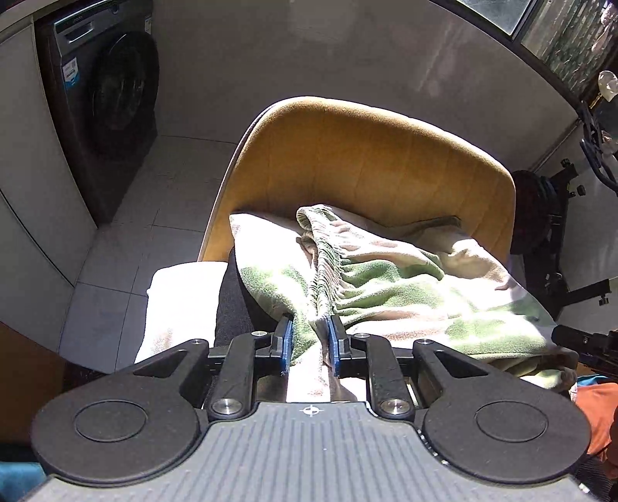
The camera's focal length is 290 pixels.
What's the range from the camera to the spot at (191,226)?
around 41.4 inches

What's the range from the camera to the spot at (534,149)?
around 51.8 inches

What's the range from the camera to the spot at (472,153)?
around 12.4 inches

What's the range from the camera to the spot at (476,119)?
around 49.5 inches

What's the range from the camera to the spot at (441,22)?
around 33.8 inches

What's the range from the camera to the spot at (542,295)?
around 42.0 inches

